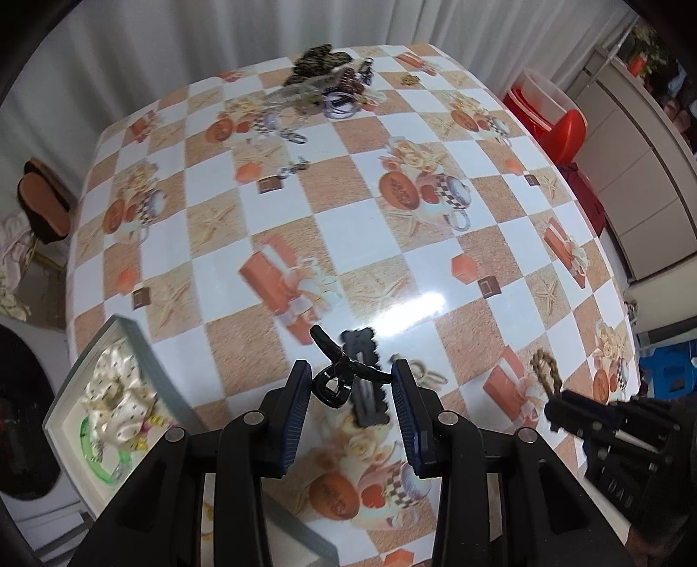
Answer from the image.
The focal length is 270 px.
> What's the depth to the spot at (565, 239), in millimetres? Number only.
276
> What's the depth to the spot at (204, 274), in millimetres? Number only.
223
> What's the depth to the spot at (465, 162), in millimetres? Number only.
290
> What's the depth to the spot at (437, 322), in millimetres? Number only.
231
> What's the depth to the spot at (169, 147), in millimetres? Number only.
262
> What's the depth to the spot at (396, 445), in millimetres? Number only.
200
